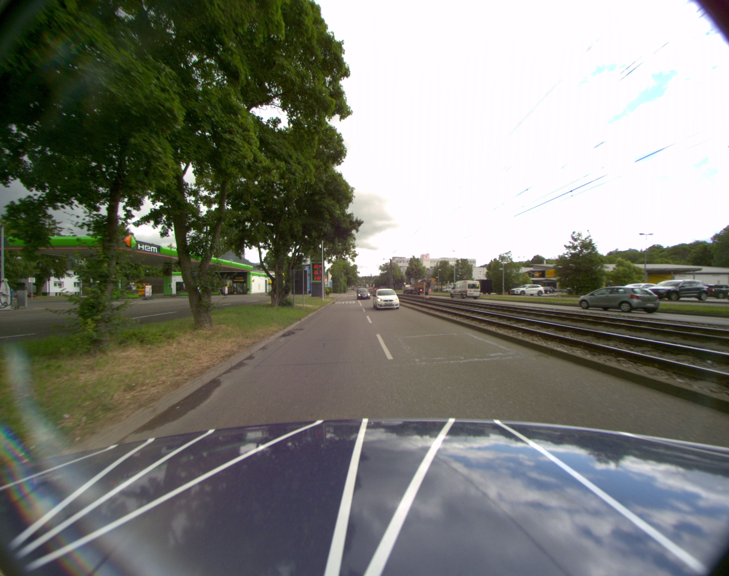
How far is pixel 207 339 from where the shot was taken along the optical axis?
7.18m

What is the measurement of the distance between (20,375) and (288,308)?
13.5 metres

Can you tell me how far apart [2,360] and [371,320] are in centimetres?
1099

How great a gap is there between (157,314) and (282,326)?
26.9 feet

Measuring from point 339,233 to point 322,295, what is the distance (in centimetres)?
1825

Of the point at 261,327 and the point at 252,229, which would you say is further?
the point at 252,229

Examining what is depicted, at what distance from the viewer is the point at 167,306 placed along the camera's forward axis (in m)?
18.9

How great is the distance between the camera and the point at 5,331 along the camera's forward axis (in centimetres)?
834

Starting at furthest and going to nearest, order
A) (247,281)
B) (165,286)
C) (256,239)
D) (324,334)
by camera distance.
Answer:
(247,281), (165,286), (256,239), (324,334)

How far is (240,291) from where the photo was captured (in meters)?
48.8

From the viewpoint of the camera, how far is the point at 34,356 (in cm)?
470

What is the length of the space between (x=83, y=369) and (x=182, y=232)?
4576mm

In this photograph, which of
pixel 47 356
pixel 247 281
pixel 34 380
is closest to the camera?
pixel 34 380

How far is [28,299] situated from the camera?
52.9 feet

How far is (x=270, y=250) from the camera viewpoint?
18.3m

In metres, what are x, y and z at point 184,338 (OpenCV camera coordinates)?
(-4.98, 1.30, 7.03)

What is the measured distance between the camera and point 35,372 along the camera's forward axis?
4.06m

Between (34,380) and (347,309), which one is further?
(347,309)

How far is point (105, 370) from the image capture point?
14.7 feet

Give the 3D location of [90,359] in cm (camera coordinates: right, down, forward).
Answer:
(-494, 123, 460)

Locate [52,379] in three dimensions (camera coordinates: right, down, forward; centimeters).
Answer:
(-485, 136, 396)

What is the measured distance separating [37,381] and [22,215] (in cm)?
304

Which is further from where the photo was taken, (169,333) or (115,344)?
(169,333)
